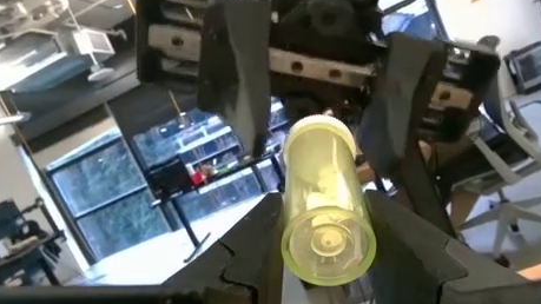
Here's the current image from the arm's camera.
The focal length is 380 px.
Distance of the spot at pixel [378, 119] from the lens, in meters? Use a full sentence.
From the lens, the spot at pixel [378, 119] is about 0.164 meters away.

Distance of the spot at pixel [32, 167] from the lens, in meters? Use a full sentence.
From the lens, the spot at pixel [32, 167] is about 4.727 meters away.

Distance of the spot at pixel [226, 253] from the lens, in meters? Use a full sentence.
From the lens, the spot at pixel [226, 253] is about 0.071 meters away.

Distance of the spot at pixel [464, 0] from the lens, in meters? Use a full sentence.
From the lens, the spot at pixel [464, 0] is about 3.903 meters away.

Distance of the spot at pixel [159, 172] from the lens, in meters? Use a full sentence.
From the lens, the spot at pixel [159, 172] is about 4.216 meters away.

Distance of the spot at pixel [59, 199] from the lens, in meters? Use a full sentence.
From the lens, the spot at pixel [59, 199] is about 4.859 meters away.

